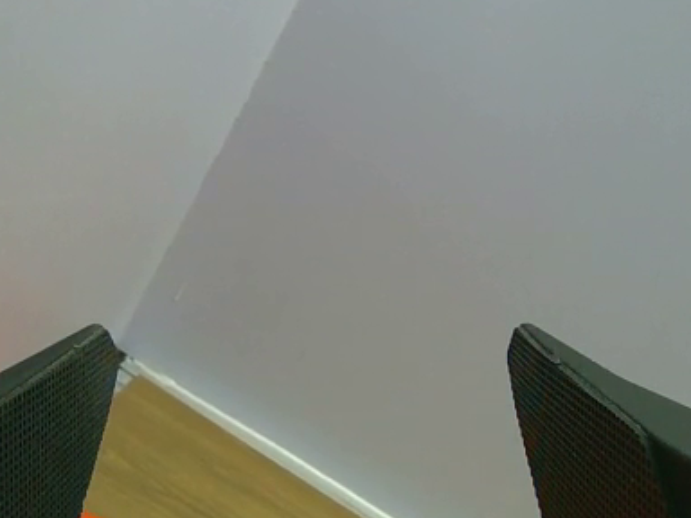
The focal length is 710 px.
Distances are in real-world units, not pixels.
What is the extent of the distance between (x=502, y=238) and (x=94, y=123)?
0.48 metres

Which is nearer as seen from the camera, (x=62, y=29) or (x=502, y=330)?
(x=62, y=29)

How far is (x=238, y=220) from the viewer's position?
0.86 m

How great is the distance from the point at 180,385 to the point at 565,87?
0.60m

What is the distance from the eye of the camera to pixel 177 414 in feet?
2.83

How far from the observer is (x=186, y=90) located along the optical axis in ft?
2.06

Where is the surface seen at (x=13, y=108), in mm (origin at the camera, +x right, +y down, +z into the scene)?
(-187, -85, 392)

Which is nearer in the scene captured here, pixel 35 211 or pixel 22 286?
pixel 35 211

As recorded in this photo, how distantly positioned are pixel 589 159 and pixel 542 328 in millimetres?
202

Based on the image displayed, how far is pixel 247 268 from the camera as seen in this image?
0.88m

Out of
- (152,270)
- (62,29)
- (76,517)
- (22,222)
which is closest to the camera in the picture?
(76,517)

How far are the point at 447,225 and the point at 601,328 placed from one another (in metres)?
0.21

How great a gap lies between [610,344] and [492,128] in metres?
0.29

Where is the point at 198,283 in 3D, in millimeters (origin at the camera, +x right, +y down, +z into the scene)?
(-187, 31, 894)

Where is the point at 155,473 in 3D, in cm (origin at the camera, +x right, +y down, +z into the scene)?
(-20.5, 23.2, 75.8)

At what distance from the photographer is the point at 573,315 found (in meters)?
0.82

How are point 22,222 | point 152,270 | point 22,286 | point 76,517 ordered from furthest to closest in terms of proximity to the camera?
point 152,270 > point 22,286 > point 22,222 > point 76,517

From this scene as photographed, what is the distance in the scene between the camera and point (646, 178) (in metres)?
0.76

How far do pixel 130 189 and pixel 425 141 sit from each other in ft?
1.10

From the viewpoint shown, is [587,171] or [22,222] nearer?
[22,222]

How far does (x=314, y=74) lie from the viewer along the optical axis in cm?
80.2

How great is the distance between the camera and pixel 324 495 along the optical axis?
88.4 centimetres

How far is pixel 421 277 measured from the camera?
0.84m
